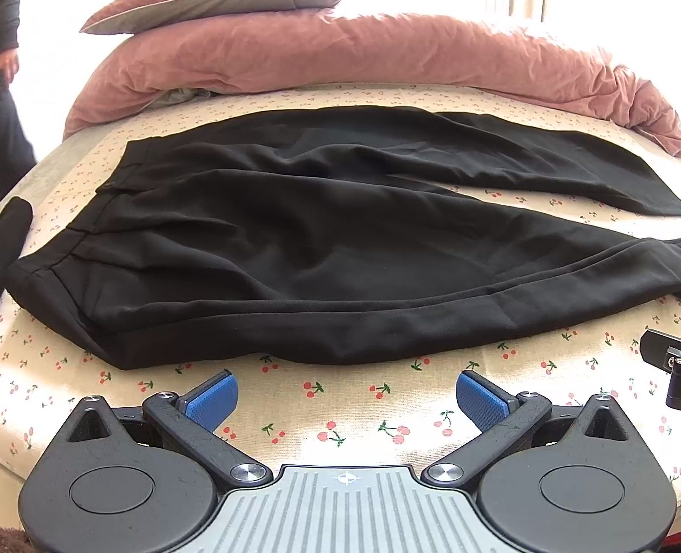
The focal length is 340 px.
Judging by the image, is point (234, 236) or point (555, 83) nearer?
point (234, 236)

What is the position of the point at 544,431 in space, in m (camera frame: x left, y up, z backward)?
(-0.060, -0.045, -0.078)

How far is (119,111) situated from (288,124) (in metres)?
0.513

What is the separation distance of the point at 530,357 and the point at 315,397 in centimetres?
13.5

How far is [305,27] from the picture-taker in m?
0.506

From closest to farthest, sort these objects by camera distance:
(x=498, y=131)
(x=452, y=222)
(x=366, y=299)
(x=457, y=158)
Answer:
(x=366, y=299), (x=452, y=222), (x=457, y=158), (x=498, y=131)

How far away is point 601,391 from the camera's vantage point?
0.159m

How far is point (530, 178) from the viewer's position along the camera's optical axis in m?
0.301

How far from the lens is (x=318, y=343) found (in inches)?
7.23

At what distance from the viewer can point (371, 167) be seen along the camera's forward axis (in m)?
0.306

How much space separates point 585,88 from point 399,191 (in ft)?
2.298

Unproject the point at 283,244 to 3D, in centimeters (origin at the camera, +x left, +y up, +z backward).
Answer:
(4.4, 2.5, -25.5)

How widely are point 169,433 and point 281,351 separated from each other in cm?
11.4

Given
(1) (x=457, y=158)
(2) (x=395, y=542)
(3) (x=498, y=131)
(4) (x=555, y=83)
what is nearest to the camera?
(2) (x=395, y=542)

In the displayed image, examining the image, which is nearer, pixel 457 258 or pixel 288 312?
pixel 288 312

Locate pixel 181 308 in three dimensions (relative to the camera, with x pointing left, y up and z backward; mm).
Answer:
(96, -19, -185)

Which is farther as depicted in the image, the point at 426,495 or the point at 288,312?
the point at 288,312

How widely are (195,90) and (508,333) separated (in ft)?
2.432

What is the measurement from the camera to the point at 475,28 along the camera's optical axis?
50.2 centimetres

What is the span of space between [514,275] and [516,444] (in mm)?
186

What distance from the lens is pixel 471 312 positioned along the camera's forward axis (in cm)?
19.8

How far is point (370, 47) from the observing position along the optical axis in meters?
0.519

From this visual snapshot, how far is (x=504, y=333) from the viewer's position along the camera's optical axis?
0.616 feet
